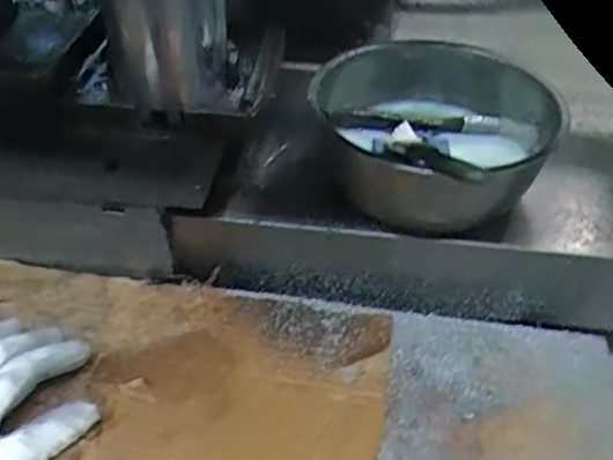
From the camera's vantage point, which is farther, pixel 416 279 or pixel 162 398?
pixel 416 279

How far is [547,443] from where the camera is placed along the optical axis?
0.414 meters

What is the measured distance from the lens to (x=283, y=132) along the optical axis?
547 millimetres

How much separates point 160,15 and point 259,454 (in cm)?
31.2

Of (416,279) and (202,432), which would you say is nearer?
(202,432)

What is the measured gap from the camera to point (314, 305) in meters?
0.499

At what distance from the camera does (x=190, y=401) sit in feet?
1.384

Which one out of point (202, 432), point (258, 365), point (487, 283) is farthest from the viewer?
point (487, 283)

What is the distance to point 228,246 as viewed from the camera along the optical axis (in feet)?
1.771

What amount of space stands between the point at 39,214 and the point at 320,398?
257 millimetres

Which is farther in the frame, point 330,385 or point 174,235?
point 174,235

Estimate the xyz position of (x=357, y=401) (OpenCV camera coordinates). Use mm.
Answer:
(34, 114, 430)

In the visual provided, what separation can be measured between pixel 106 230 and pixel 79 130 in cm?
8.1

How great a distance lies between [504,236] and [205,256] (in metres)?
0.243

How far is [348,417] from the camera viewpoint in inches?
16.56

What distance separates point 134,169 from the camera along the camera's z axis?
49.0cm

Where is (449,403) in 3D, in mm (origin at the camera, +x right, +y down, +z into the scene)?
(97, 118, 437)

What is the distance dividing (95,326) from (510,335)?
31.1 cm

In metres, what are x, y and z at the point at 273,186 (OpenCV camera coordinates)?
(-0.028, -0.037, 0.549)

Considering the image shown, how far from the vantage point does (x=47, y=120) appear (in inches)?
20.01

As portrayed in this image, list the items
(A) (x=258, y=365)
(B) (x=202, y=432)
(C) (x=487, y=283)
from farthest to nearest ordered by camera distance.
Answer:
1. (C) (x=487, y=283)
2. (A) (x=258, y=365)
3. (B) (x=202, y=432)

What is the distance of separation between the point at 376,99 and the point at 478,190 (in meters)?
0.135

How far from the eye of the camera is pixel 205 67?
1.599ft
